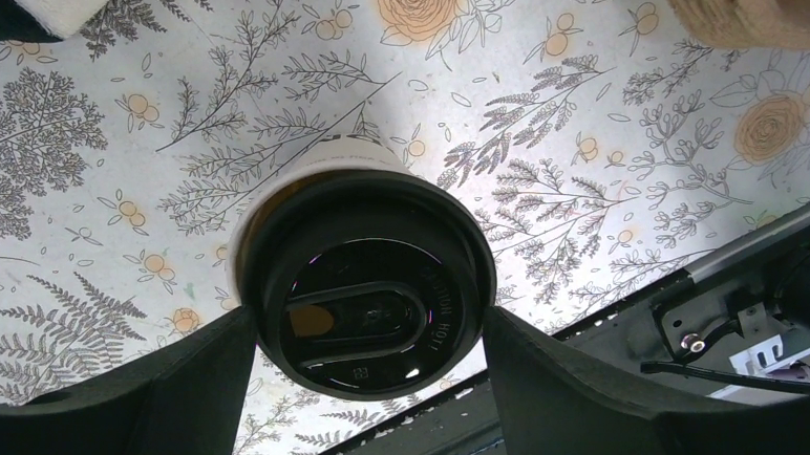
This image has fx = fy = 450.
The gripper needs to line up with the cup; what side-to-side move does that take?
-> 0.3 centimeters to the left
